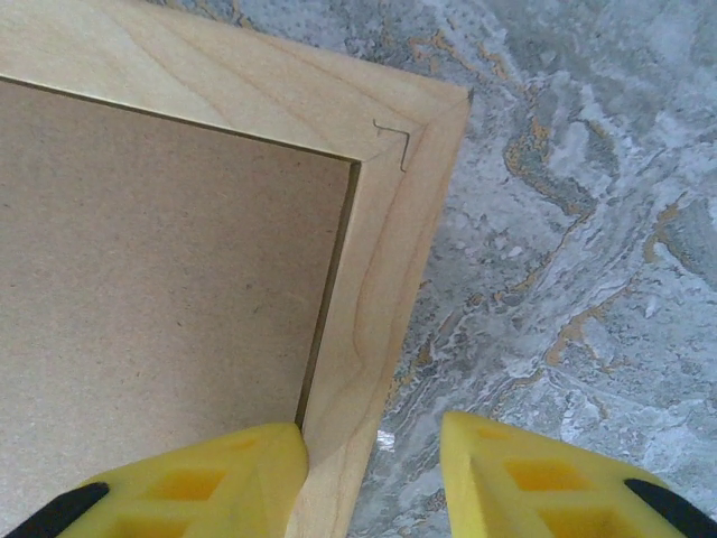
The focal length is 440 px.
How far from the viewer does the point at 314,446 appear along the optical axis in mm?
98

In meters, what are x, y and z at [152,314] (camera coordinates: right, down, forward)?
(-0.044, 0.009, 0.092)

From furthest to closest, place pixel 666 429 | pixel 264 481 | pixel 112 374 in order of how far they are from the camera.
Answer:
pixel 666 429, pixel 112 374, pixel 264 481

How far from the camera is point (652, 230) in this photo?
0.318 ft

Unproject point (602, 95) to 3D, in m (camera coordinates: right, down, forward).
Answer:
(0.048, -0.035, 0.087)

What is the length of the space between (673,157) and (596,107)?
0.070ft

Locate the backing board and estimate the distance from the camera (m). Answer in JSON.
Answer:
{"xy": [146, 258], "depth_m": 0.088}

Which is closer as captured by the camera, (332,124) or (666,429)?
(332,124)

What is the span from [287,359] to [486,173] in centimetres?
5.8

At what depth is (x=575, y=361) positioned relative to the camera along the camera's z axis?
10.7cm

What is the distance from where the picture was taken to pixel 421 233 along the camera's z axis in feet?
0.278

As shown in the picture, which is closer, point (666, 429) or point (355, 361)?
point (355, 361)

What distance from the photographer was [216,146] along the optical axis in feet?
0.268

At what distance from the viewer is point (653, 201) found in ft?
0.311

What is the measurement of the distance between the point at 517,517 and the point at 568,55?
0.266ft

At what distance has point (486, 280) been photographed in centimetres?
9.8

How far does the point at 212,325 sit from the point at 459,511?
0.199 feet

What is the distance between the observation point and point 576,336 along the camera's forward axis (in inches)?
4.11
